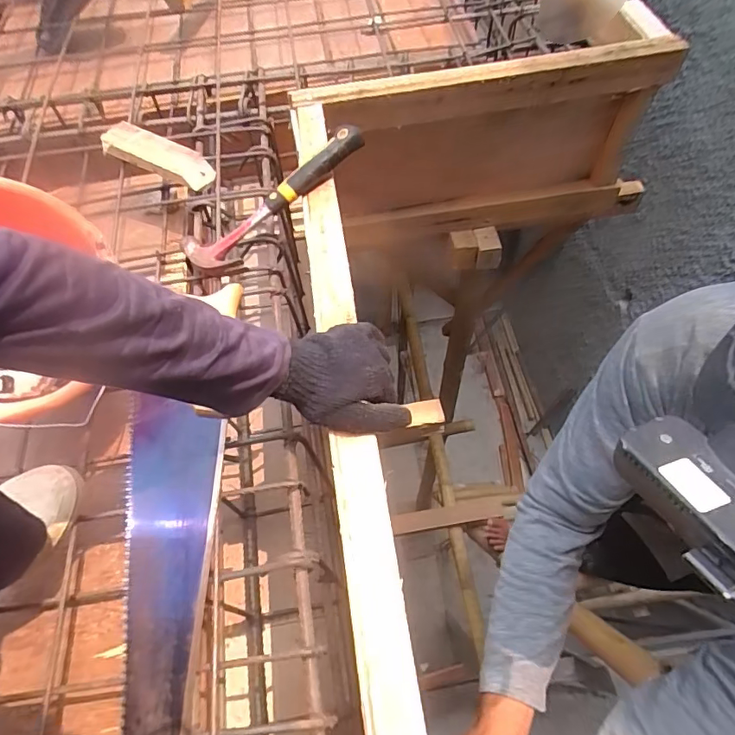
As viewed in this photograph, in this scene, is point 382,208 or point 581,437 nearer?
point 581,437

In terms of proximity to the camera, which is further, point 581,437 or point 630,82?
point 630,82

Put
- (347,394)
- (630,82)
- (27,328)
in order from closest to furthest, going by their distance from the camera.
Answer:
1. (27,328)
2. (347,394)
3. (630,82)

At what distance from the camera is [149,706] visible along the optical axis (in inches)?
16.19

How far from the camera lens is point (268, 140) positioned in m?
0.831

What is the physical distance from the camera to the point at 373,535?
0.435 meters

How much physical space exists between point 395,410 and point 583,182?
894mm

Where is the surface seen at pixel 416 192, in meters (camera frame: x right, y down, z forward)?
(0.102, -0.364, 1.031)

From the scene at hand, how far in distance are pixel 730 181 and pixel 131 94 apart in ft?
8.322

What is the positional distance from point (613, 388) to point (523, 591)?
8.87 inches

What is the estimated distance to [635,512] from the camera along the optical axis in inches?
29.48

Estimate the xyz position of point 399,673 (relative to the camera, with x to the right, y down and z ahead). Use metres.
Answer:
(0.024, 0.234, 0.380)

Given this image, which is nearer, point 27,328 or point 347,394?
point 27,328

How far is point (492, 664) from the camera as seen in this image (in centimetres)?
47.9

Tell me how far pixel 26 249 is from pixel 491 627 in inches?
20.19

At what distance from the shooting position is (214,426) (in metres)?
0.521

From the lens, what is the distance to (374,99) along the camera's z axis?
80.8 centimetres

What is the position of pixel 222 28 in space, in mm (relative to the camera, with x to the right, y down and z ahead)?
(-348, -816, 1193)

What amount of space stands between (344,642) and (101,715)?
277mm

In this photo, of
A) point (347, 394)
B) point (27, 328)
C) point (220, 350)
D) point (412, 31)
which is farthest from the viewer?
point (412, 31)

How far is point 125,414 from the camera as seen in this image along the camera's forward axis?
656 millimetres

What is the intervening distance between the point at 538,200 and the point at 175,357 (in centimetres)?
93.3

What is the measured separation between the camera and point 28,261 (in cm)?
28.2
